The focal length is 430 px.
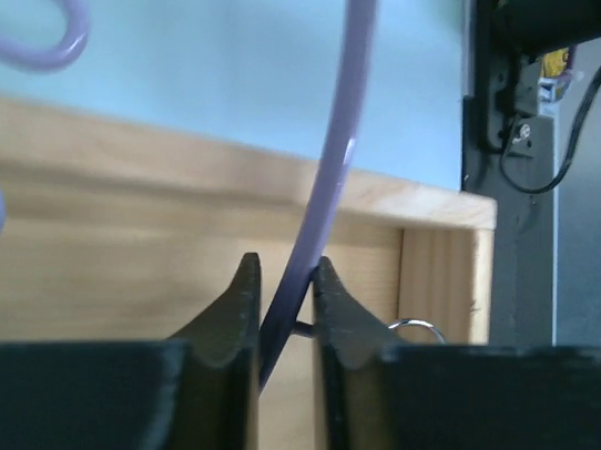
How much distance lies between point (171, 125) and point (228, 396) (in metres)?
0.14

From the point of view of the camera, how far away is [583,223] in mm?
400

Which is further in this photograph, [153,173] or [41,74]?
[41,74]

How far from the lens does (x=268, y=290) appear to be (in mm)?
198

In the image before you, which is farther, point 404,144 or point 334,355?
point 404,144

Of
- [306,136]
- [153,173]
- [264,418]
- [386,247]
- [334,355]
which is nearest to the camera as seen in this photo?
[334,355]

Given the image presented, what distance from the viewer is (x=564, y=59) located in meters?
0.37

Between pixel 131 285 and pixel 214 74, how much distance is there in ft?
0.31

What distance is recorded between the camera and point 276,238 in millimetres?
200

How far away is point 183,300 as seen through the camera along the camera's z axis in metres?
0.17

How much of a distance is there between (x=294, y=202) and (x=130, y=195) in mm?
61

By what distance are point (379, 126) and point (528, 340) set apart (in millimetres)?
219

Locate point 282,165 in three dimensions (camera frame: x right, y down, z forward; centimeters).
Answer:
(-0.6, -2.0, 14.6)

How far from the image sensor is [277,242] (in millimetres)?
200

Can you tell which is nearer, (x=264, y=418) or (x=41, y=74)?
(x=41, y=74)

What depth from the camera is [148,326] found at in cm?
16.6

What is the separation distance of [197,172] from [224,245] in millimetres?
61

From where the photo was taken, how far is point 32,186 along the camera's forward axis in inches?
5.59

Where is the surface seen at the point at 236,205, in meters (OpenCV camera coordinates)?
(-0.025, -0.008, 0.172)

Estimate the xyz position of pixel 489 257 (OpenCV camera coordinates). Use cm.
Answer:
(9.6, 1.7, 22.0)

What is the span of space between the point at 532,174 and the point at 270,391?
0.885 ft

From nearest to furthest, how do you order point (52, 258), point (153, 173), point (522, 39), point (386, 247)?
1. point (153, 173)
2. point (52, 258)
3. point (386, 247)
4. point (522, 39)

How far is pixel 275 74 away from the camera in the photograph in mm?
206
